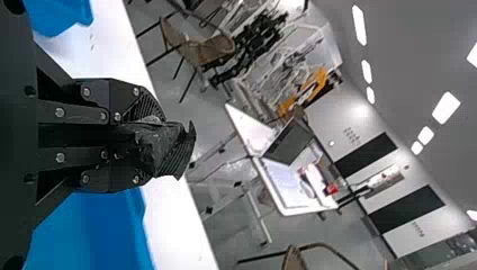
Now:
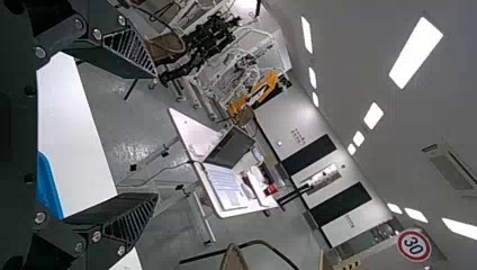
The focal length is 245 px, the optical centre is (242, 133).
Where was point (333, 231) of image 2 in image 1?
[398, 239]
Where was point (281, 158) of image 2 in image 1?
[334, 159]
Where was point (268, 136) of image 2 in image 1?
[319, 137]
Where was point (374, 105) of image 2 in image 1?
[446, 95]
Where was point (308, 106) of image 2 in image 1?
[362, 103]
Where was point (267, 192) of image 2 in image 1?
[326, 192]
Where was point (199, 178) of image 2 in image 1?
[259, 173]
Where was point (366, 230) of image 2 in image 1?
[439, 240]
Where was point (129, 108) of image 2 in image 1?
[184, 111]
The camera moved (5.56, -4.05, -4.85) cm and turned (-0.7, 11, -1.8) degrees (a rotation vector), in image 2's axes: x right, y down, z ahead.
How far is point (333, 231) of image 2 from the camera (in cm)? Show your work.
Same point in image 1: (398, 239)
Lens distortion: small
Without the rotation = (398, 239) rotated by (0.7, -11, 1.8) degrees = (335, 230)
Disparity in x = 335 - 333 = 2 px, too small to triangulate
Depth by eye ~ 839.6 cm
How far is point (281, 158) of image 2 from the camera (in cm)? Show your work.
Same point in image 1: (334, 159)
Lens distortion: small
Without the rotation = (334, 159) rotated by (0.7, -11, 1.8) degrees = (283, 157)
Disparity in x = 283 - 281 = 2 px, too small to triangulate
Depth by eye ~ 837.7 cm
